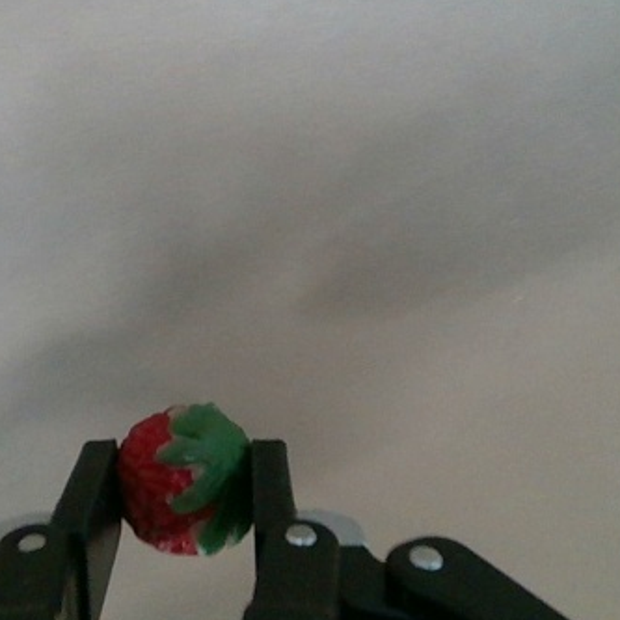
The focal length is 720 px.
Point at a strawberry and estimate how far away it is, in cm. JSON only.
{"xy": [183, 458], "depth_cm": 14.7}
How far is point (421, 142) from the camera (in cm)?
21.4
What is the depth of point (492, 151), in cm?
21.3
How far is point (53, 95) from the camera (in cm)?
21.4
